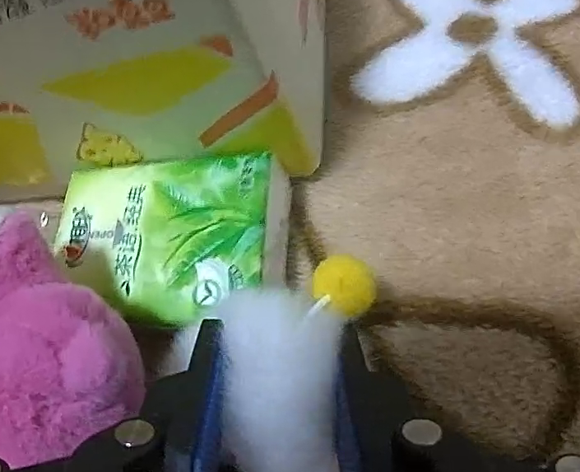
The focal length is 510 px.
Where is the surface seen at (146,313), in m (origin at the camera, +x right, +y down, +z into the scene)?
(-0.040, 0.022, 0.138)

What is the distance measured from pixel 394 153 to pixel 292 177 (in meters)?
0.035

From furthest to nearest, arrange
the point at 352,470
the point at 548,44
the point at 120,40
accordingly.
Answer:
the point at 548,44 > the point at 120,40 > the point at 352,470

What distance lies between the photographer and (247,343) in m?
0.105

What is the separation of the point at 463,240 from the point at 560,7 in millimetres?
102

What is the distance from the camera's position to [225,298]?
12.3 centimetres

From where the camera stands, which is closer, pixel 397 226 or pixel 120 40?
pixel 120 40

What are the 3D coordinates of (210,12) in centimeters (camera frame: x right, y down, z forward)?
(-1.7, -4.7, 9.9)

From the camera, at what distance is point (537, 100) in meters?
0.154

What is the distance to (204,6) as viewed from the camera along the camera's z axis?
9.6cm

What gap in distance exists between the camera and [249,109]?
13.3 centimetres

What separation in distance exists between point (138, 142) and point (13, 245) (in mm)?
55

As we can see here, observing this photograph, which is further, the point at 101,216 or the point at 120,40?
the point at 101,216

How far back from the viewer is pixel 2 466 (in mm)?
69

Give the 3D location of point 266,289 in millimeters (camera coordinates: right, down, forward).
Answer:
(-6, 15, 137)

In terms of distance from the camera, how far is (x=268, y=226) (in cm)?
14.1

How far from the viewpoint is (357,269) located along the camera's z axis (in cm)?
14.0

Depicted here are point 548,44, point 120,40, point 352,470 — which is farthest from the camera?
point 548,44

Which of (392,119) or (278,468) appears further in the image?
(392,119)

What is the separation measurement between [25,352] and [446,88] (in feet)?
0.497

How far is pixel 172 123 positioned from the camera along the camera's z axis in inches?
5.49

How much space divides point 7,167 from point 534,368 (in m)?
0.190

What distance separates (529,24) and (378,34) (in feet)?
0.193
